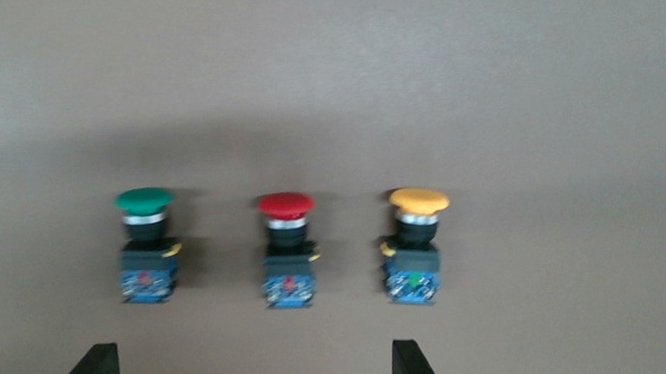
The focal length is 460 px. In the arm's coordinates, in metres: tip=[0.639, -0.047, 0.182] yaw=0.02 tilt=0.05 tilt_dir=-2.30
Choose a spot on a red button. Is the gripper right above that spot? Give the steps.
Red button: pixel (281, 206)
Going straight down, the gripper lands at: (276, 231)
Gap right in the image: about 0.004 m
Gap up in the image: about 0.018 m
Image right, in the arm's axes = (cos(yaw), sin(yaw)) = (cos(0.02), sin(0.02)) = (1.000, 0.020)
Image up, in the arm's axes = (-sin(yaw), cos(yaw)) = (-0.020, 1.000)
Move = gap right * image right + gap up * image up = 0.004 * (1.000, 0.020) + 0.018 * (-0.020, 1.000) = (0.004, 0.018) m
New position = tip + move = (0.639, -0.047) + (0.004, 0.018) = (0.643, -0.029) m
Length of the move = sqrt(0.004^2 + 0.018^2) = 0.018 m
Lined up (within 0.02 m)? 0.018 < 0.02, so yes
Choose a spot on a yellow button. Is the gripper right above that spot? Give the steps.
Yellow button: pixel (415, 202)
Going straight down, the gripper lands at: (276, 231)
Gap right in the image: about 0.096 m
Gap up in the image: about 0.020 m
Image right, in the arm's axes = (cos(yaw), sin(yaw)) = (cos(0.02), sin(0.02)) = (1.000, 0.020)
Image up, in the arm's axes = (-sin(yaw), cos(yaw)) = (-0.020, 1.000)
Move = gap right * image right + gap up * image up = 0.096 * (1.000, 0.020) + 0.020 * (-0.020, 1.000) = (0.096, 0.022) m
New position = tip + move = (0.639, -0.047) + (0.096, 0.022) = (0.735, -0.025) m
Length of the move = sqrt(0.096^2 + 0.022^2) = 0.098 m
Lined up (within 0.02 m)? 0.098 >= 0.02, so no
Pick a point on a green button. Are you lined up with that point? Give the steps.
Green button: pixel (144, 202)
Going straight down, the gripper lands at: (276, 231)
Gap right in the image: about -0.091 m
Gap up in the image: about 0.022 m
Image right, in the arm's axes = (cos(yaw), sin(yaw)) = (cos(0.02), sin(0.02)) = (1.000, 0.020)
Image up, in the arm's axes = (-sin(yaw), cos(yaw)) = (-0.020, 1.000)
Move = gap right * image right + gap up * image up = -0.091 * (1.000, 0.020) + 0.022 * (-0.020, 1.000) = (-0.091, 0.020) m
New position = tip + move = (0.639, -0.047) + (-0.091, 0.020) = (0.548, -0.027) m
Length of the move = sqrt((-0.091)^2 + 0.020^2) = 0.093 m
Lined up (within 0.02 m)? 0.093 >= 0.02, so no
